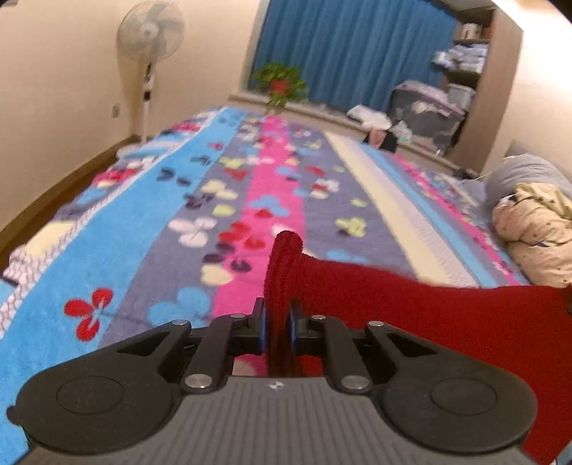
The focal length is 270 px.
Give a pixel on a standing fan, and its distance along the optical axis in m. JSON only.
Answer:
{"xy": [150, 47], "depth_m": 1.182}

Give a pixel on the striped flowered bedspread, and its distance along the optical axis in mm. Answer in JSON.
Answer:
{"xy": [143, 233], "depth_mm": 332}

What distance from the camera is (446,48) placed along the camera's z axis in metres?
1.809

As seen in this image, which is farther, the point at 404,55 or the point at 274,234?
the point at 404,55

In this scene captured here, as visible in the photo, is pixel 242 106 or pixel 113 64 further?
pixel 242 106

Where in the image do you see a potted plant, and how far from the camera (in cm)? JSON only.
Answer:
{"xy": [281, 84], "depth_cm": 179.2}

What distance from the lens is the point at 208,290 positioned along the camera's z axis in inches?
11.35

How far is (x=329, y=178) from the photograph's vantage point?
722 mm

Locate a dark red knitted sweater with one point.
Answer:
(447,322)

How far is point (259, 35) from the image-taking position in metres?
1.886

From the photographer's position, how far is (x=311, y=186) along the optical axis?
633 mm

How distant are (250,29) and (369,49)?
119.9 centimetres

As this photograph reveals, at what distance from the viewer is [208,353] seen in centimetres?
7.3

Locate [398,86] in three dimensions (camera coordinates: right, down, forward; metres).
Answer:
(1.146, -1.457, 2.041)

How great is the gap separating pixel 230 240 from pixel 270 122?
978 millimetres

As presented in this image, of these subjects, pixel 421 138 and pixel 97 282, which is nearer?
pixel 97 282

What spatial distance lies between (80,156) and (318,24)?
2.209 meters

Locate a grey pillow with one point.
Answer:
[529,172]

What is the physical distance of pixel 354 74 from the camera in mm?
2072

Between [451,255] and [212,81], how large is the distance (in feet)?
5.865

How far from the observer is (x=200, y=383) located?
0.058m

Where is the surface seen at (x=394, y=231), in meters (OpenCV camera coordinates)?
(0.256, -0.017, 0.551)
